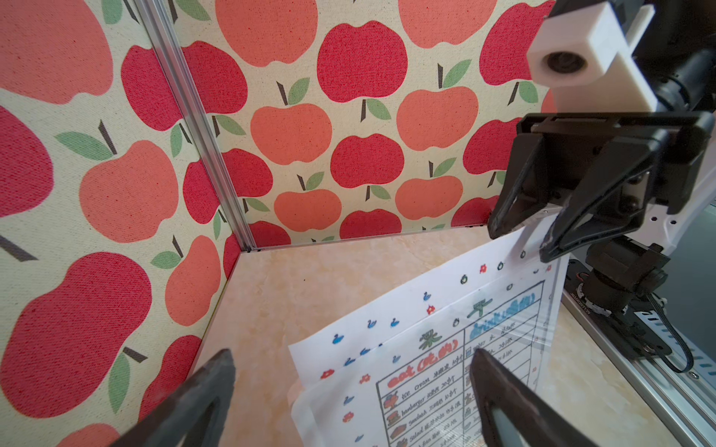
<question>distance from the spot at 602,382 to the spot at 303,226? Use inches.</question>
<answer>26.0 in</answer>
<question>In this picture, how far from the camera is the spot at 602,382? Use inches.</question>
<answer>15.0 in</answer>
<question>Say the depth of the spot at 78,328. Use inches.</question>
<answer>11.6 in</answer>
<question>Is the spot at 334,119 at a shallower depth than the spot at 116,290?</question>
<answer>nope</answer>
